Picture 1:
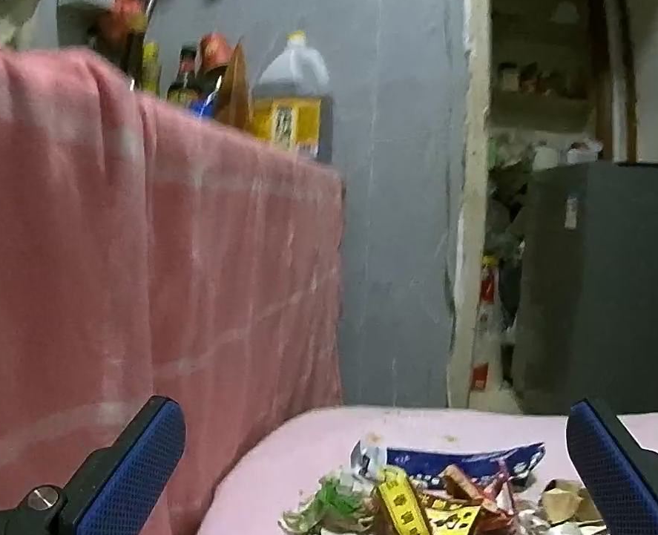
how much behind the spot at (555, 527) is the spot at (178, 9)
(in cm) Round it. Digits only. 60
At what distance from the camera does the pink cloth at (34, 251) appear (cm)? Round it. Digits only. 13
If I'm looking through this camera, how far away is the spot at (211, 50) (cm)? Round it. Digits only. 75
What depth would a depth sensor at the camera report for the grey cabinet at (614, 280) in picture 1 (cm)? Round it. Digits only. 105
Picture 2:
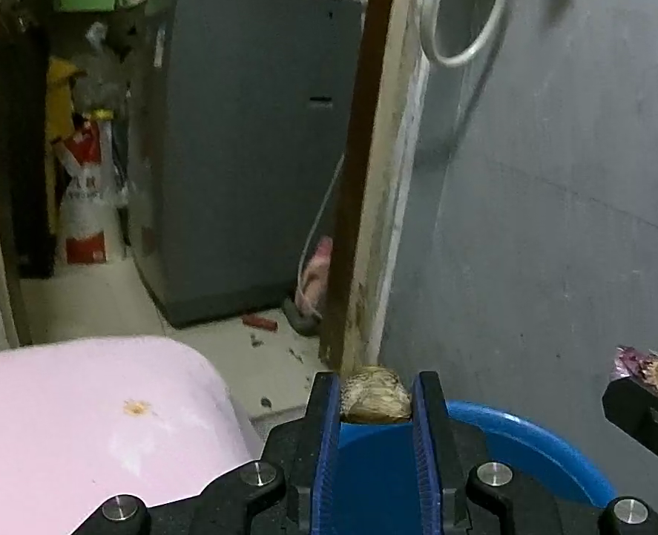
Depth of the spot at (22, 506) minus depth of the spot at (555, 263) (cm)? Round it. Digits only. -52
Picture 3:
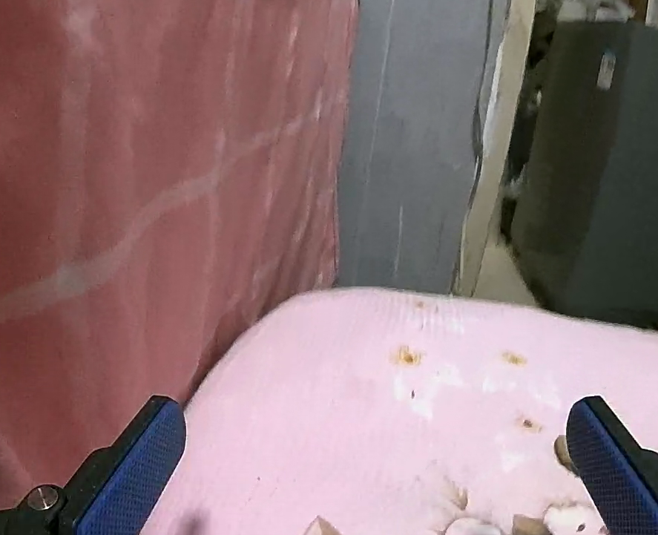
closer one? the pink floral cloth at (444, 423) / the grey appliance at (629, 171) pink floral cloth
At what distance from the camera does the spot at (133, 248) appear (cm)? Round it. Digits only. 14
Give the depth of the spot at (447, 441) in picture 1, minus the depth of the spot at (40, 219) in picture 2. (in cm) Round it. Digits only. -91
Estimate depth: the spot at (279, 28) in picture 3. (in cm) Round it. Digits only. 23
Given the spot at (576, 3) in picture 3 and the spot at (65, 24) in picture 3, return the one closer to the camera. spot at (65, 24) in picture 3
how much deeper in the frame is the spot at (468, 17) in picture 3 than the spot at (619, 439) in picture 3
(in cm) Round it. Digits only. 46
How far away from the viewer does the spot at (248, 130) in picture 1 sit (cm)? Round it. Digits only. 69
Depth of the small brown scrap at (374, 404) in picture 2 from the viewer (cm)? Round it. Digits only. 11
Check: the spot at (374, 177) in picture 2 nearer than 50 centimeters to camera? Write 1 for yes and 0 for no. 0
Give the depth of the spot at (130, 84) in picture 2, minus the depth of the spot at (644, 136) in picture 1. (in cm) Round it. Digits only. -26
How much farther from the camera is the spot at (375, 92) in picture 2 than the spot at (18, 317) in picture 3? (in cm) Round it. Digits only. 72
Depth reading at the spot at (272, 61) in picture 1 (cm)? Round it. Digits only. 73
